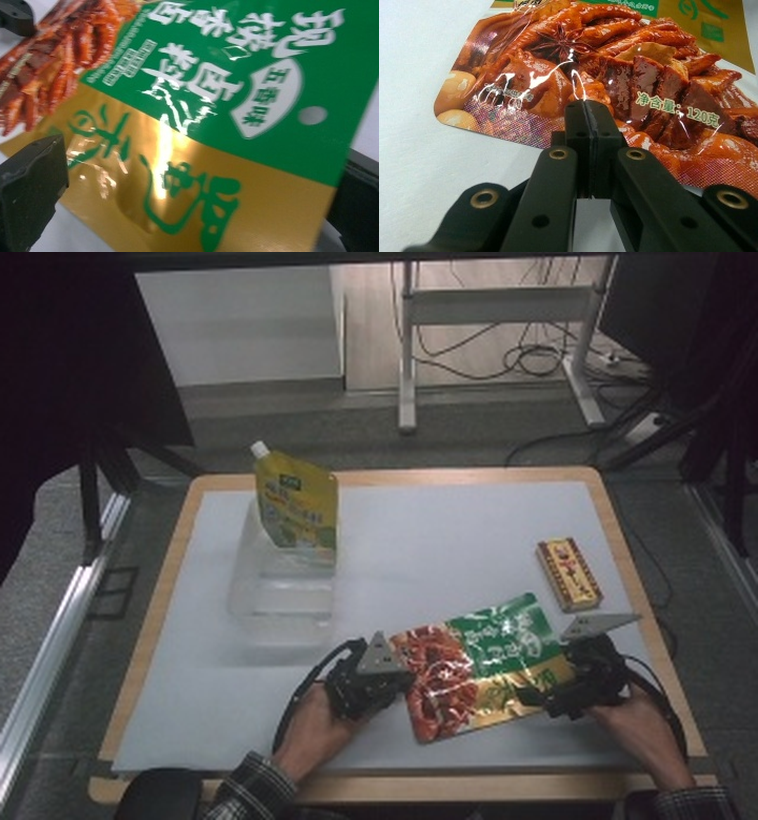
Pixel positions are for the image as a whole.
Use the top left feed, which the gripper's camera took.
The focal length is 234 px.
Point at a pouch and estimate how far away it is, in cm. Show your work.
Pixel: (211, 122)
Opposite edges: (36, 128), (355, 128)
Span in pixels = 355 − 36 = 319 px
True span ≈ 15.5 cm
Depth = focal length × true span ÷ span in pixels = 234 × 15.5 ÷ 319 = 11.4 cm
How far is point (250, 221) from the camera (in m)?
0.09
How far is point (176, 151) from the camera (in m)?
0.11
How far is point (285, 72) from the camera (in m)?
0.11
